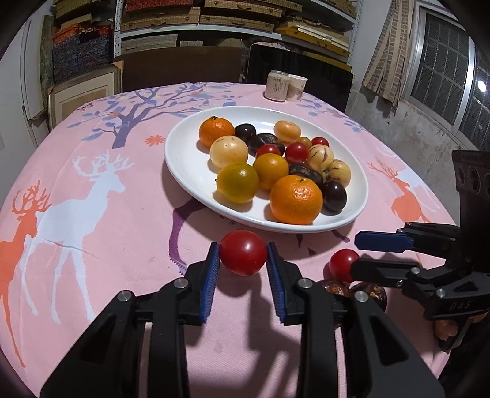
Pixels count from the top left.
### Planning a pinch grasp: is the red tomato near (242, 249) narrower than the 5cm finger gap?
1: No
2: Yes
2

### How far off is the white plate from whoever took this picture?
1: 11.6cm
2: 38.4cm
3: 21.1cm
3

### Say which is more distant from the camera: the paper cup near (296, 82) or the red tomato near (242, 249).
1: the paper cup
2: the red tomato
1

